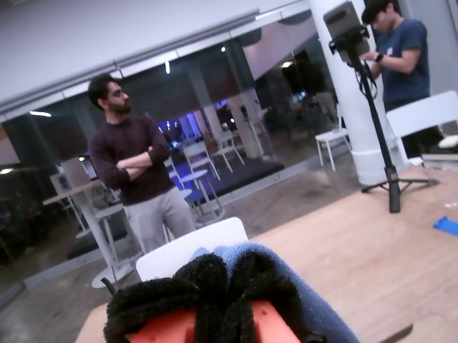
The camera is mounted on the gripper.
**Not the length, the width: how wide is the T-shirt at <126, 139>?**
about 42.8cm

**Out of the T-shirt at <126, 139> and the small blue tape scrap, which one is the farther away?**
the T-shirt

